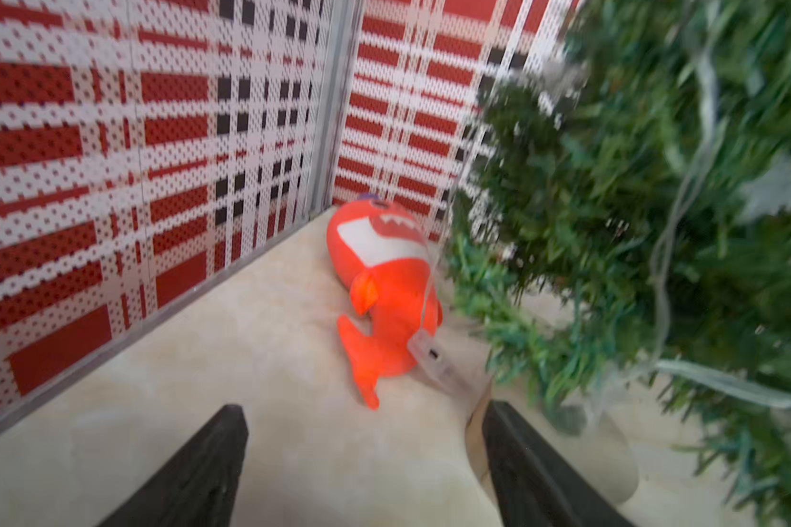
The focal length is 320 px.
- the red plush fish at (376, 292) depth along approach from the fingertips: 18.2 cm
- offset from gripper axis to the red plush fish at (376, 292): 1.2 cm right; 8.8 cm down
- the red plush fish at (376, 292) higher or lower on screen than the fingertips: higher
